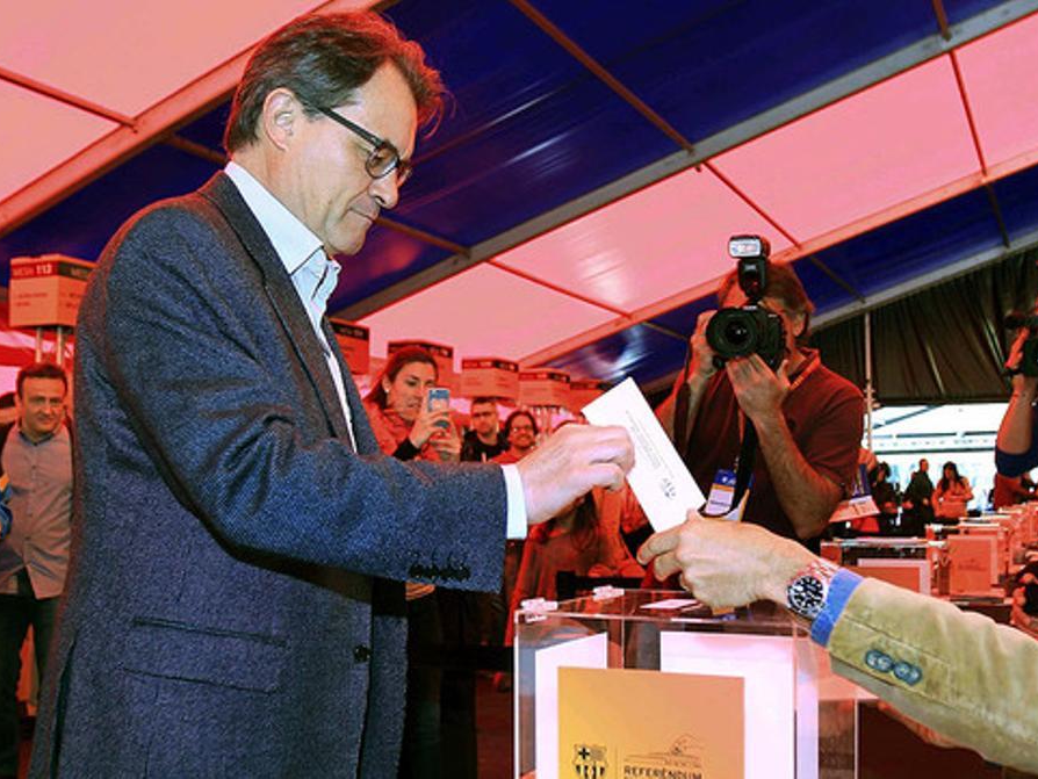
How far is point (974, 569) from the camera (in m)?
4.691
